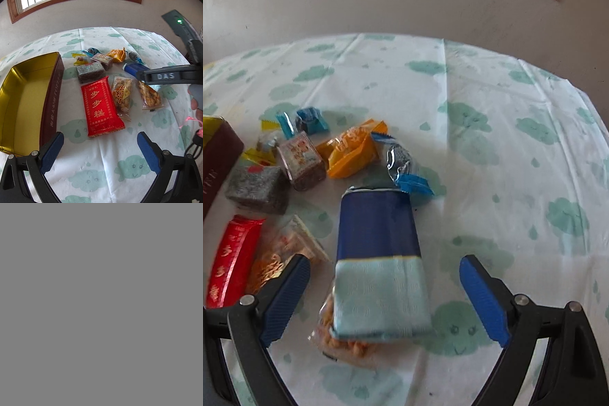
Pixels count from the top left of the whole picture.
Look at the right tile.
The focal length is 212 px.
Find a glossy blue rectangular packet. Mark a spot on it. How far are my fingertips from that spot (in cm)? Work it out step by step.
Where the fingertips would meet: pixel (385, 255), depth ≈ 12.9 cm
Glossy blue rectangular packet: pixel (377, 230), depth ≈ 13.8 cm
Forward = object depth - fingertip depth = 13.8 - 12.9 = 0.9 cm
Right of the fingertips ≈ -0.5 cm
Down from the fingertips ≈ -1.4 cm
Distance = √(forward² + right² + down²) = √(0.9² + (-0.5)² + (-1.4)²) = 1.7 cm
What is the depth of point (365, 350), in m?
0.11
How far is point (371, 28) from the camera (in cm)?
82.4
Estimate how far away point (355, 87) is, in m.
0.25
